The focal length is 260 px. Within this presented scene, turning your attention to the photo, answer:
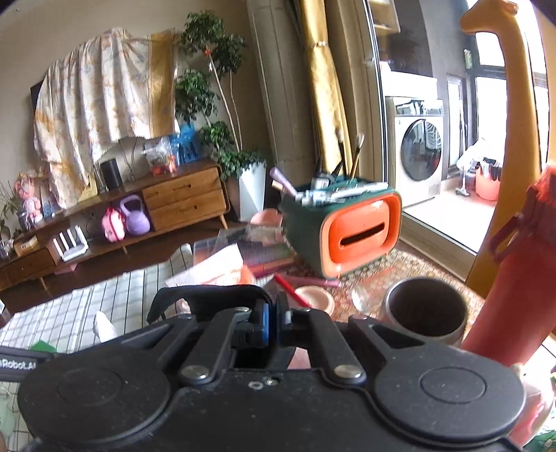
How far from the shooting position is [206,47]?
1.211m

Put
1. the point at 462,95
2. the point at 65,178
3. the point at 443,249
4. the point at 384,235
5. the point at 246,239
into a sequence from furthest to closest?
the point at 462,95 > the point at 65,178 > the point at 443,249 > the point at 246,239 > the point at 384,235

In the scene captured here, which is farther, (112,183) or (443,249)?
(112,183)

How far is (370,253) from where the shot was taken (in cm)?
43.1

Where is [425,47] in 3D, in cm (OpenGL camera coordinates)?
(116.3, 144.5, -130.9)

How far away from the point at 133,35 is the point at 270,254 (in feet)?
5.862

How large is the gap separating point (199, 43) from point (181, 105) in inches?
16.52

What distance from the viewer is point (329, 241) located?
378mm

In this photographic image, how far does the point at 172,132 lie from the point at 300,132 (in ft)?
2.624

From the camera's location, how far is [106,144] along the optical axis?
1.339 meters

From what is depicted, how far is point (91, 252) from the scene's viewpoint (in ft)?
4.724

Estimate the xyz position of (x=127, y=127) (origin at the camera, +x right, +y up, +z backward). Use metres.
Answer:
(-0.916, 0.687, -1.341)

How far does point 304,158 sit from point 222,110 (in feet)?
2.013

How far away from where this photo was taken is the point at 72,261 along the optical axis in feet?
4.518

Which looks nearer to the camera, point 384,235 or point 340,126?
point 384,235

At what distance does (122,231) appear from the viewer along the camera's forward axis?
1.450 meters

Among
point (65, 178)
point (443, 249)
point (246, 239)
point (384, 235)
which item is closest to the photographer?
point (384, 235)

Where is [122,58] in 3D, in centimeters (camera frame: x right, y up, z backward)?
(-95.5, 113.3, -114.0)

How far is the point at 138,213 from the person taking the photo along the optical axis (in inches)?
56.86

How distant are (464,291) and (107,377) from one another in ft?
1.524

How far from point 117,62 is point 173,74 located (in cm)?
41.1

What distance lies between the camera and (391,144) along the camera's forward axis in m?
1.417

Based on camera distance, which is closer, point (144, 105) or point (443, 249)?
point (443, 249)
